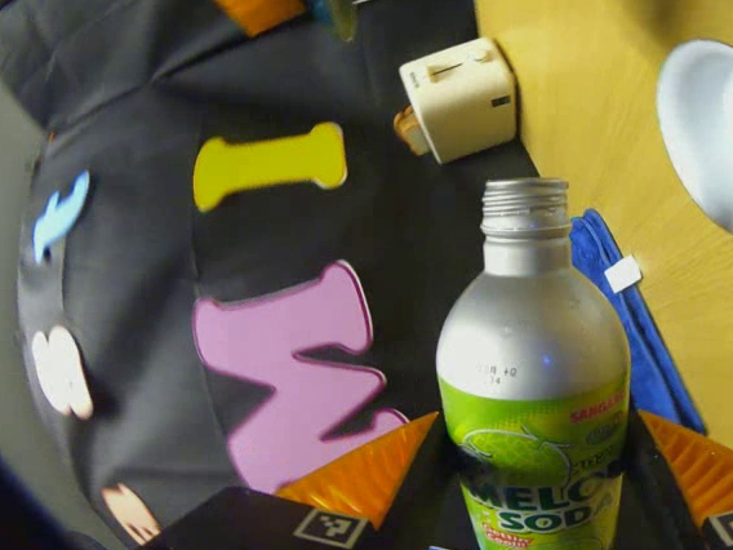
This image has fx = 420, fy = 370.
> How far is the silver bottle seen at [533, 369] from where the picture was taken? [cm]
9.6 centimetres.
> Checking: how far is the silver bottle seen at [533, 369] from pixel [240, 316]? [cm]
62.5 centimetres.
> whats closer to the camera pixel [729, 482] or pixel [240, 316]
Pixel [729, 482].
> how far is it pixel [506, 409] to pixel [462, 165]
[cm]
65.0 centimetres.
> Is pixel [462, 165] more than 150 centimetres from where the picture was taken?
No.
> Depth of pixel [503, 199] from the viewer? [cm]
10.7 centimetres.
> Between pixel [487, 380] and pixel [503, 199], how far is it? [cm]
5.5 centimetres.
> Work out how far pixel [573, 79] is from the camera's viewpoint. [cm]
32.5 centimetres.
